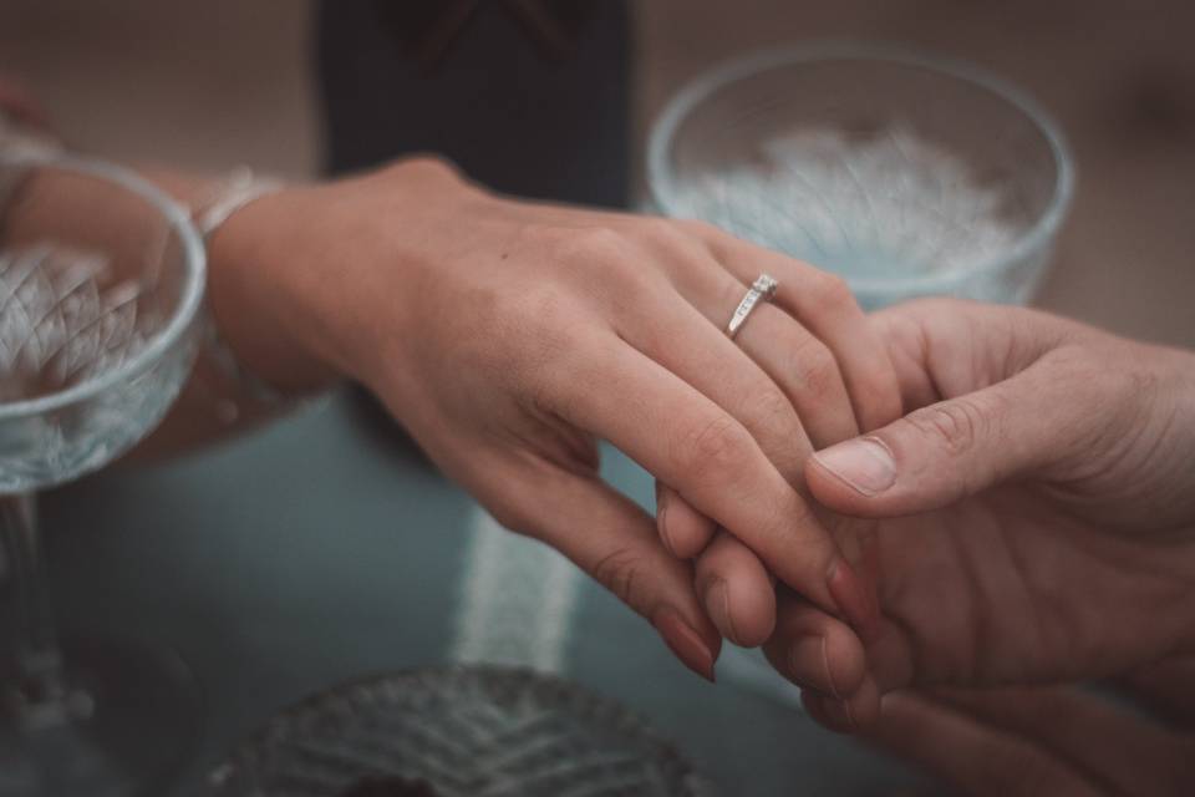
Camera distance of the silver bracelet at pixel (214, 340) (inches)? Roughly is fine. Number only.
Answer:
22
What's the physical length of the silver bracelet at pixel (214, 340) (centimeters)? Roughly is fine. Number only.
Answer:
6
